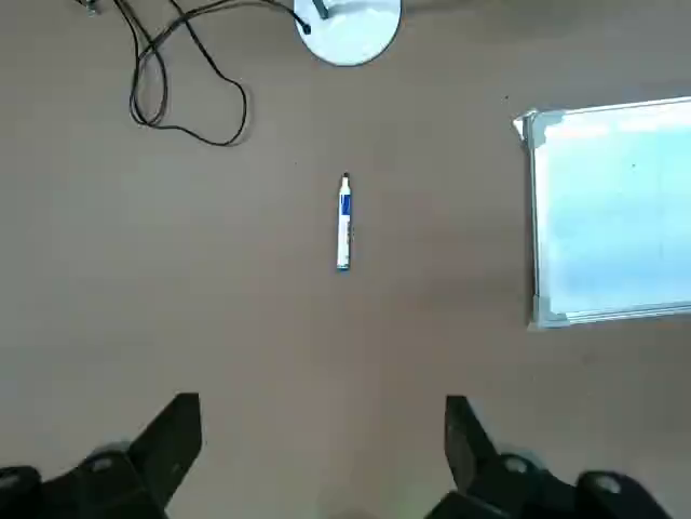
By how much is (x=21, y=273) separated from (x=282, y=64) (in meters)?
0.494

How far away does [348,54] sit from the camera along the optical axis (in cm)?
55.2

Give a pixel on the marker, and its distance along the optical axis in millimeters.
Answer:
(344, 223), 587 millimeters

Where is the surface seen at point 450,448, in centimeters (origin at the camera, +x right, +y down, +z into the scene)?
(3.2, 5.6, 12.9)

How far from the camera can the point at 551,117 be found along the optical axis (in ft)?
1.816

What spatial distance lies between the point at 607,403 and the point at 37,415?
882mm

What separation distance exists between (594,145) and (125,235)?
667mm

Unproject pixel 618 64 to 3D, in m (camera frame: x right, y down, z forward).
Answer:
(0.357, -0.265, 0.548)

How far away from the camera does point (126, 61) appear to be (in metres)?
0.569

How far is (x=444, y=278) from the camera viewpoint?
602 millimetres

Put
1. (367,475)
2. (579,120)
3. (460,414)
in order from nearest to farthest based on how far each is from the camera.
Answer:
1. (460,414)
2. (579,120)
3. (367,475)

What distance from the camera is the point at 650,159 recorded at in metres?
0.559

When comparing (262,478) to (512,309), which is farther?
(262,478)

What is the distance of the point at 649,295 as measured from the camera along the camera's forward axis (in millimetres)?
588

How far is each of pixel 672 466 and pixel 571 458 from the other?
0.494 ft

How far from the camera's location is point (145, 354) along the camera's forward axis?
635 millimetres

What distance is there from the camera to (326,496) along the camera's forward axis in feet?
2.170

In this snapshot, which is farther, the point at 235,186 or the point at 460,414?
the point at 235,186
